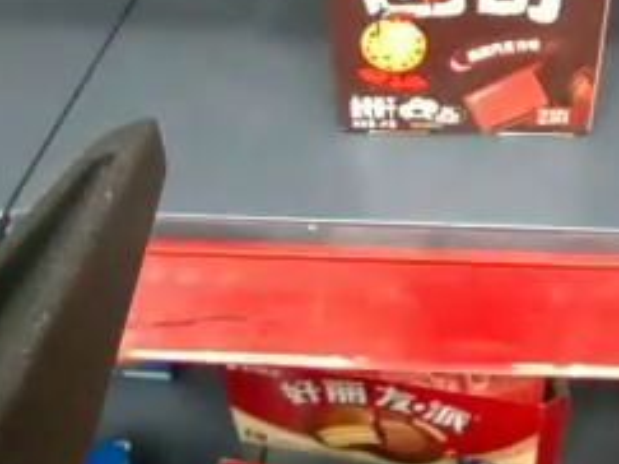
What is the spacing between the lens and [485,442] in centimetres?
55.7

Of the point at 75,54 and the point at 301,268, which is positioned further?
the point at 75,54

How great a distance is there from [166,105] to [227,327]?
0.09 metres

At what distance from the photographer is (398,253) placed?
0.24 m

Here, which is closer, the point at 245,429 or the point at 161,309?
the point at 161,309

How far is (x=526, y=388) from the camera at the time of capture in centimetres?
52.3

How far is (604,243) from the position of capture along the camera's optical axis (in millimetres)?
227

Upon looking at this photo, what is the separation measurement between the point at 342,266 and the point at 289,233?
0.02 m

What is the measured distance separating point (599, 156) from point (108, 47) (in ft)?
0.65

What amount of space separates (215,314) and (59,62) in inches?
5.40

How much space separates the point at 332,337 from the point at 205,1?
0.575 ft

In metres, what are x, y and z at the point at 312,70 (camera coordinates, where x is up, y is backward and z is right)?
(0.061, -0.309, 0.001)

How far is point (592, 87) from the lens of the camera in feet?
0.80

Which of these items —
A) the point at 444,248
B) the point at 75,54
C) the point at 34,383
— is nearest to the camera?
the point at 34,383

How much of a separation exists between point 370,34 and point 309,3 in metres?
0.11

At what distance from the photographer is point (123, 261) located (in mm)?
108

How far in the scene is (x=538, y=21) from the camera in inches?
9.00

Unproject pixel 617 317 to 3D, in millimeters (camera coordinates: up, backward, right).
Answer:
(-24, -228, 87)

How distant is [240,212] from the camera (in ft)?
0.84

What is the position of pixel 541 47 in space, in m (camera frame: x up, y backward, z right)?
(0.054, -0.235, 0.068)

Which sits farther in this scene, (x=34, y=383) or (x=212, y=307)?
(x=212, y=307)

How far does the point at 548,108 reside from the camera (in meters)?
0.25

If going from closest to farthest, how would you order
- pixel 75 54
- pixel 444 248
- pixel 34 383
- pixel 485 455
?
pixel 34 383
pixel 444 248
pixel 75 54
pixel 485 455
